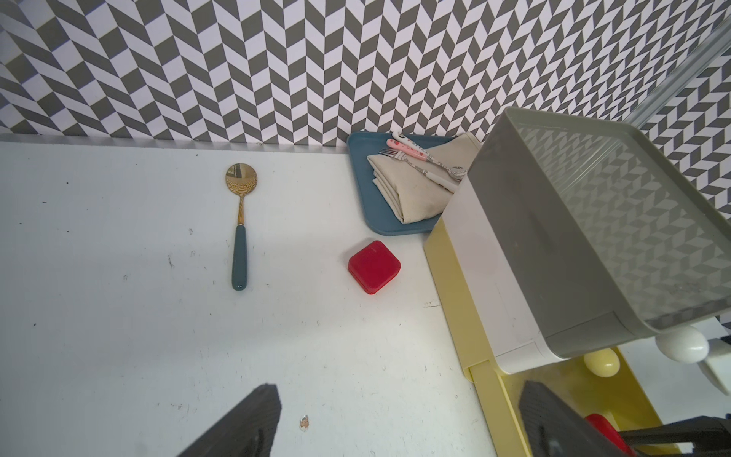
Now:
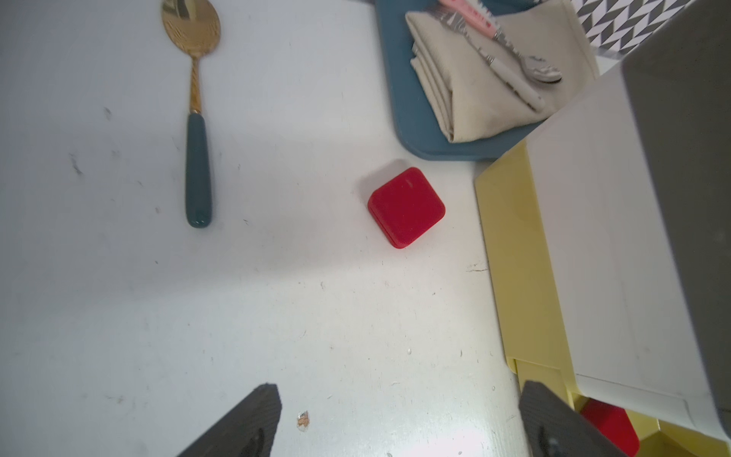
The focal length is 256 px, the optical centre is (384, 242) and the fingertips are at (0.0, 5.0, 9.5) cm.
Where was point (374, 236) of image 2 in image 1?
[353, 288]
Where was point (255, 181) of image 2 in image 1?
[274, 260]
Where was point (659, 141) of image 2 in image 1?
[487, 201]
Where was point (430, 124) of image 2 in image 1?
[388, 214]
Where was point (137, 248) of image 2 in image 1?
[200, 307]
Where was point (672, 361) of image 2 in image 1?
[523, 319]
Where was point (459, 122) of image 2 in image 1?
[406, 211]
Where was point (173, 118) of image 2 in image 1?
[227, 230]
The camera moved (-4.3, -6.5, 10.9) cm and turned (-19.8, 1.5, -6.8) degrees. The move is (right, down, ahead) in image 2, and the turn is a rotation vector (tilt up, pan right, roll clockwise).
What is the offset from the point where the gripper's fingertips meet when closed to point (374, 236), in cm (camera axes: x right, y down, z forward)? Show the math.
In image 1: (353, 288)
Lens distortion: small, but non-square pixels can throw off triangulation
Estimated depth ≈ 24.7 cm
Right of the camera = (x - centre x) × depth / focal length = (374 - 384) × 24.7 / 256 = -1.0 cm
Down from the camera = (y - centre y) × depth / focal length = (236 - 242) × 24.7 / 256 = -0.6 cm
From the fingertips = (right, down, depth) - fingertips = (-1.0, -0.6, 24.7) - (0.0, 5.0, 9.5) = (-1.0, -5.6, 15.2) cm
Would the fingertips close on that exact spot? no
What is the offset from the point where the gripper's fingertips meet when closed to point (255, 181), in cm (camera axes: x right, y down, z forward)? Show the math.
In image 1: (274, 260)
Lens distortion: small, but non-square pixels can throw off triangulation
Estimated depth ≈ 22.5 cm
Right of the camera ≈ -11.5 cm
Down from the camera ≈ -5.1 cm
From the fingertips = (right, down, depth) - fingertips = (-11.5, -5.1, 22.5) - (0.0, 5.0, 9.5) = (-11.5, -10.1, 13.0) cm
Would the fingertips close on that exact spot? no
